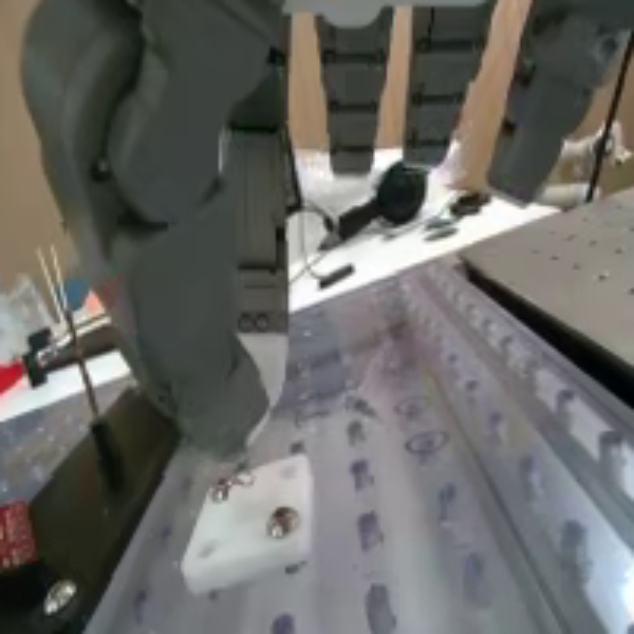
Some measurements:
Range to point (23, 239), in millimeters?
2678 millimeters

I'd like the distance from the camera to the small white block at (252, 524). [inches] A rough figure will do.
5 inches

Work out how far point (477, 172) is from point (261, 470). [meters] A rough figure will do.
2.53 meters

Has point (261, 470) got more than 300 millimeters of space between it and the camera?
no

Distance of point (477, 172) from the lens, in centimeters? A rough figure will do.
242 centimeters

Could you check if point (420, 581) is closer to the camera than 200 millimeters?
yes

